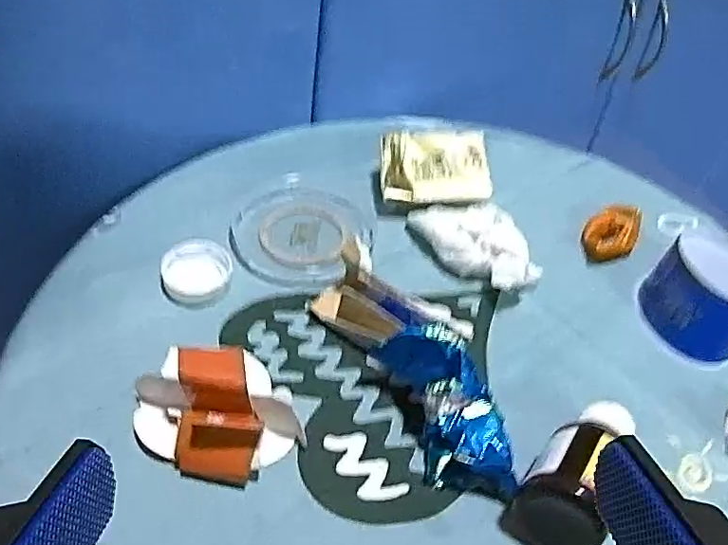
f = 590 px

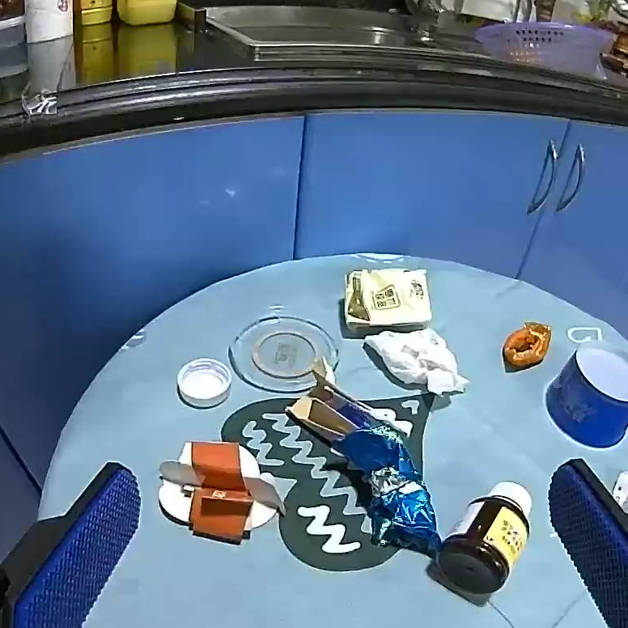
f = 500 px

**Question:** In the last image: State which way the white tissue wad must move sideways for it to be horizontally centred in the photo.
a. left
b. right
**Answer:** a

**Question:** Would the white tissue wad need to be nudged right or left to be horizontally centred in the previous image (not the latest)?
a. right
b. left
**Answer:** b

